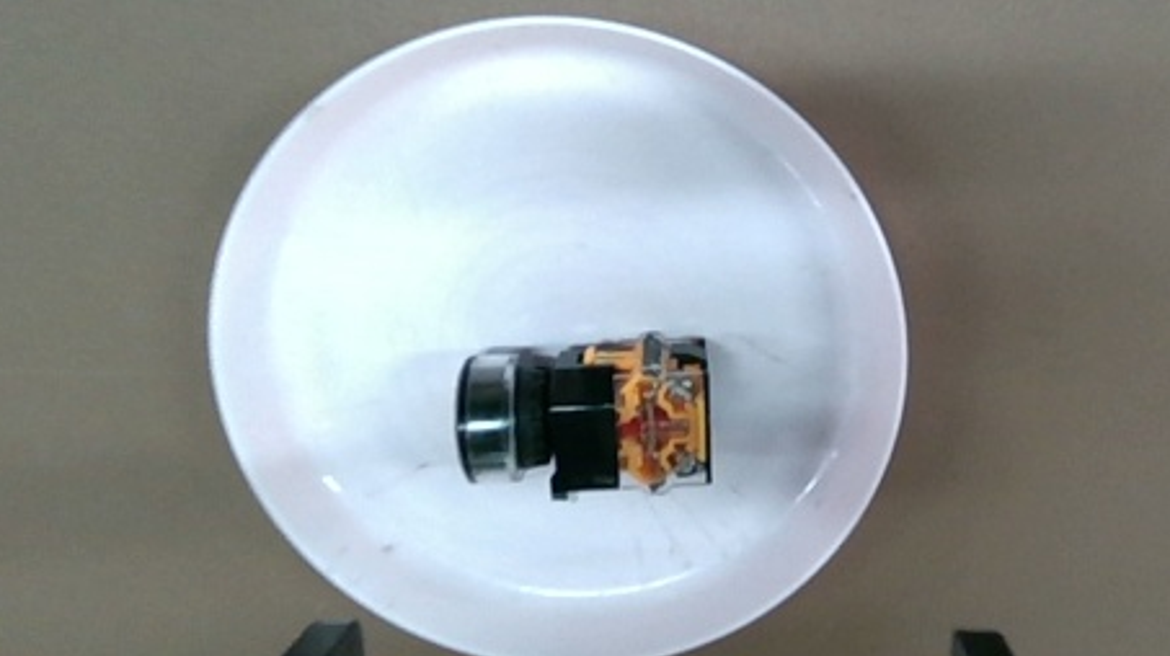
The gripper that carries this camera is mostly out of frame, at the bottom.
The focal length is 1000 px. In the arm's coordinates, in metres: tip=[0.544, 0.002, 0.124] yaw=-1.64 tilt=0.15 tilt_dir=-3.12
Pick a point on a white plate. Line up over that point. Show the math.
White plate: at (538, 182)
Going straight down, the gripper lands at: (681, 417)
Gap right in the image ≈ -0.037 m
Gap up in the image ≈ 0.059 m
Image right, in the arm's axes = (cos(yaw), sin(yaw)) = (cos(-1.64), sin(-1.64)) = (-0.069, -0.998)
Image up, in the arm's axes = (-sin(yaw), cos(yaw)) = (0.998, -0.069)
Move = gap right × image right + gap up × image up = -0.037 × (-0.069, -0.998) + 0.059 × (0.998, -0.069) = (0.061, 0.033) m
New position = tip + move = (0.544, 0.002) + (0.061, 0.033) = (0.605, 0.035) m
Distance to move = √(0.061² + 0.033²) = 0.069 m
Lined up already (within 0.02 m)? 0.069 ≥ 0.02, so no
